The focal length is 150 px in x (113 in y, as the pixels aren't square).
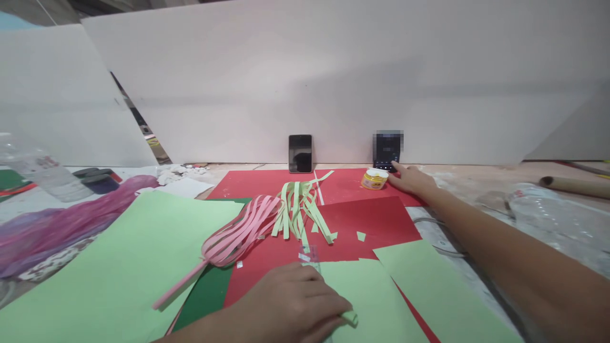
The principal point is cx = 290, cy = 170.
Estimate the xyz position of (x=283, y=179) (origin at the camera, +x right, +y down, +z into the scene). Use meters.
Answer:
(-0.023, 0.037, 0.475)

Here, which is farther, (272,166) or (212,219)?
(272,166)

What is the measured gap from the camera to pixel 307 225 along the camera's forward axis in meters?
0.30

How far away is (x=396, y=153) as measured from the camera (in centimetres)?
46.4

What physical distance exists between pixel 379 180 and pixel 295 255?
0.30 metres

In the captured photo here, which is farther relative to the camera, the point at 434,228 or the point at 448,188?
the point at 448,188

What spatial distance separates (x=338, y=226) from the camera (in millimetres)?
284

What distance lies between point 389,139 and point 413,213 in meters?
0.29

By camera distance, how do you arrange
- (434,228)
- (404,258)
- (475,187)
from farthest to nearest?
(475,187) > (434,228) > (404,258)

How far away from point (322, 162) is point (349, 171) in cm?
11.2

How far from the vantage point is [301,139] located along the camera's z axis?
479 millimetres

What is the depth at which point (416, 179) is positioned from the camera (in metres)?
0.37

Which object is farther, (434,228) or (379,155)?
(379,155)

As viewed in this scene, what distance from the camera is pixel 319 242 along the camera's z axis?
0.880 feet

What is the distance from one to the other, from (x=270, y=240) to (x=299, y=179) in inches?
9.76

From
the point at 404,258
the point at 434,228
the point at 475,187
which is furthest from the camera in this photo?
the point at 475,187

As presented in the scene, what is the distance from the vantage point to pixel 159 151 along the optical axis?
558 millimetres

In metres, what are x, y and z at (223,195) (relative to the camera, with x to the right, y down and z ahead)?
(-0.183, 0.088, 0.408)

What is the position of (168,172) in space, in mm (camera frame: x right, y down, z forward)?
(-399, 7, 491)

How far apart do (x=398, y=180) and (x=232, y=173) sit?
49.8 centimetres

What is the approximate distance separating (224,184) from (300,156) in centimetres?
26.1

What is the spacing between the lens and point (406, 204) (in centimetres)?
34.9

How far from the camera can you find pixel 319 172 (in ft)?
1.66
